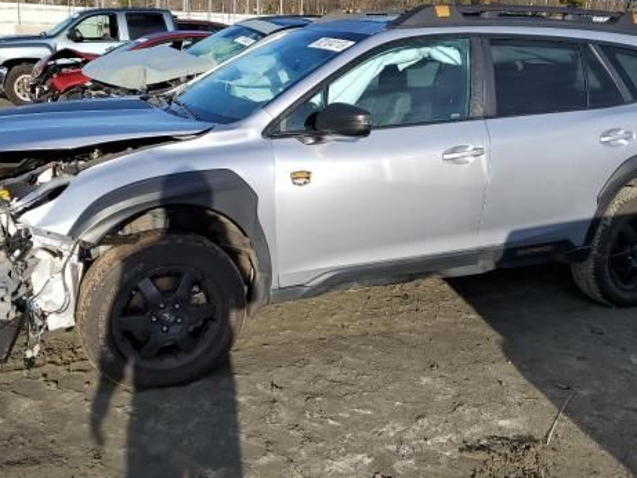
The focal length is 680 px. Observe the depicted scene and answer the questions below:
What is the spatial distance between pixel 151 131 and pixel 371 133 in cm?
114

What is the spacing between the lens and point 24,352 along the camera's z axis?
377 cm

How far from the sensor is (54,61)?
11.1 meters

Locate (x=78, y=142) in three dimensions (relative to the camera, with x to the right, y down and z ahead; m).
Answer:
(-1.15, -0.46, 3.27)

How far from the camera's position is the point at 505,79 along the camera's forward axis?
404 cm

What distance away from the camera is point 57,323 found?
11.0 feet

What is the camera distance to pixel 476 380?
3.74m

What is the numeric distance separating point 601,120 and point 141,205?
284 centimetres

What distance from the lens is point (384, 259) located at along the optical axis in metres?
3.84

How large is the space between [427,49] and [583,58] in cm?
114

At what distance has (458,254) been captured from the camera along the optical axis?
4.03m

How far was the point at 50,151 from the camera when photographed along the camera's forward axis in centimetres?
334

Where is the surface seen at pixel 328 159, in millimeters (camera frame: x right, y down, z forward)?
(50, -414, 3532)

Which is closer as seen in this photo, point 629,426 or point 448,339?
point 629,426

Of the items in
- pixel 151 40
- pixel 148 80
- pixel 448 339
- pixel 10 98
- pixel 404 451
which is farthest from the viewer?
pixel 10 98

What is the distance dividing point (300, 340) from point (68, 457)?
154cm

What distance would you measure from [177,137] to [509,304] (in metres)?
2.65

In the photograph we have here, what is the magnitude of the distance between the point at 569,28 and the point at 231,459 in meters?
3.31

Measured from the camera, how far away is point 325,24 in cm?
448

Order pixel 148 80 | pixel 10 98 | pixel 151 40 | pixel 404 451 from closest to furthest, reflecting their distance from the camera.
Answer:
pixel 404 451, pixel 148 80, pixel 151 40, pixel 10 98

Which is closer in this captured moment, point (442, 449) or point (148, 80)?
point (442, 449)

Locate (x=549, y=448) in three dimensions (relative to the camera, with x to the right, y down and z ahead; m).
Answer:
(1.07, 0.97, 3.17)
